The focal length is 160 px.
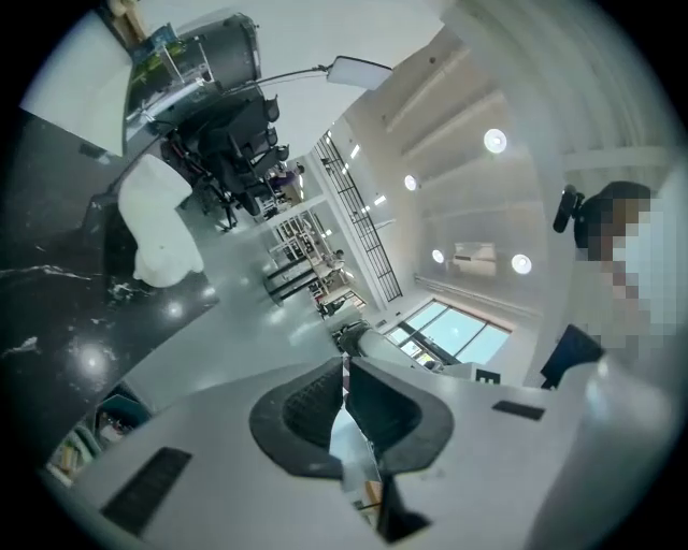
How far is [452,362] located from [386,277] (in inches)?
177.47

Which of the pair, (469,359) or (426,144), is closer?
(469,359)

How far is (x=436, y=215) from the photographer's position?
6.20 meters

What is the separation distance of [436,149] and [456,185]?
4.893 ft

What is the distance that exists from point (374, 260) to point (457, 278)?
3686 mm

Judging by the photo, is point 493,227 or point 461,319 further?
point 461,319

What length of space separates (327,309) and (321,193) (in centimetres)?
565.0

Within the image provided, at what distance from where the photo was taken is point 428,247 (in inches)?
295.67

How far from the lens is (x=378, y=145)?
5907 mm

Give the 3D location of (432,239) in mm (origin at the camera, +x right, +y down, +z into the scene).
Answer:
(4031, -1784, 7043)

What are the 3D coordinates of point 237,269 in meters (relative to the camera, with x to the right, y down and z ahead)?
(-1.304, -0.090, 1.702)

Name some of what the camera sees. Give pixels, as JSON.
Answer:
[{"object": "dish", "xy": [161, 226]}]

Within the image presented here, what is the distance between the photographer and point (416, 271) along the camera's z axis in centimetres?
783.8

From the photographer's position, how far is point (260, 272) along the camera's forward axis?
2.54 meters

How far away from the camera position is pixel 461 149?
3.78m

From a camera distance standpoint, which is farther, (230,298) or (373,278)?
(373,278)

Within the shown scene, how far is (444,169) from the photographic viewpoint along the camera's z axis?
4755mm

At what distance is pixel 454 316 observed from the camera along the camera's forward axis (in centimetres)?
538.0
